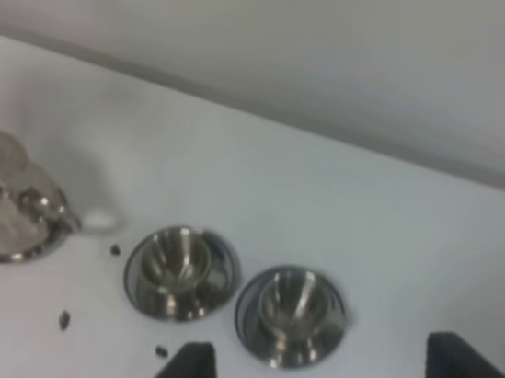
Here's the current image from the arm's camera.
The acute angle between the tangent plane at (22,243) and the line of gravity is 18°.
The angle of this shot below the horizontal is 55°.
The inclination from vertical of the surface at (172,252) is 60°.
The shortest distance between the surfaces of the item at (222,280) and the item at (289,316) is 10 mm.
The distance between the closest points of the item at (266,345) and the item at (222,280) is 10 mm.
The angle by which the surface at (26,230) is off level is 82°.
